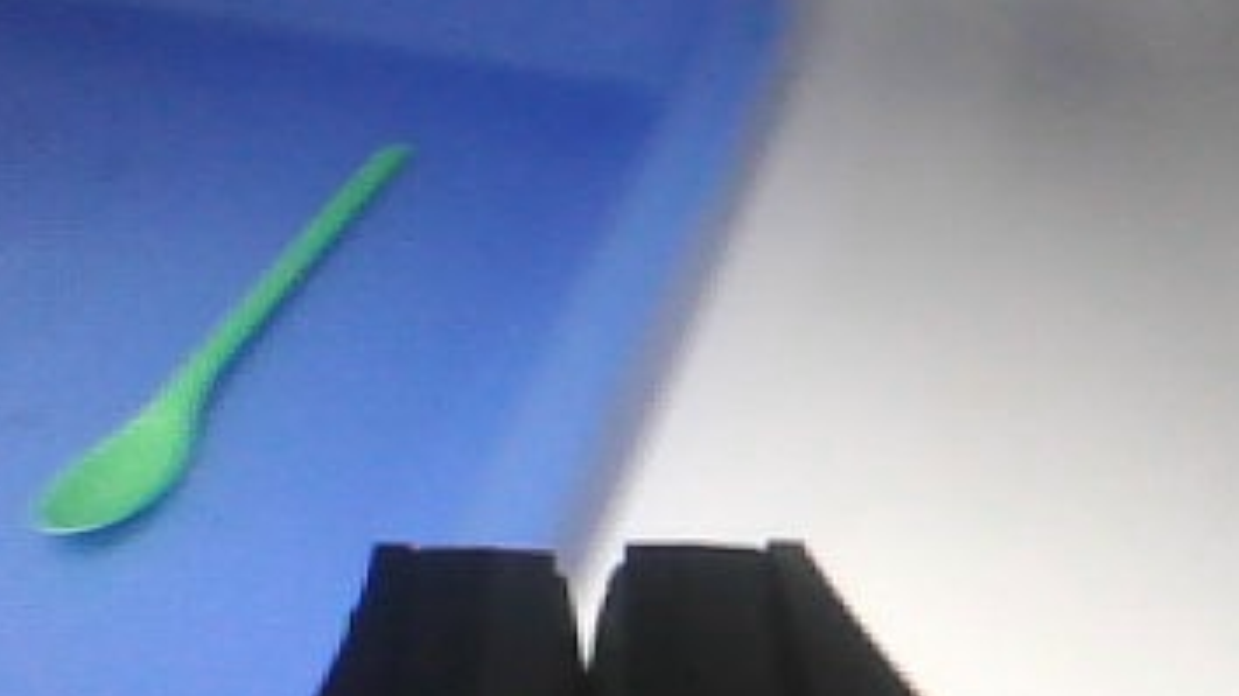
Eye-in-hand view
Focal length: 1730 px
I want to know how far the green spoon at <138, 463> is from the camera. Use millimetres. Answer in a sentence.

Measured from the camera, the green spoon at <138, 463> is 294 mm away.

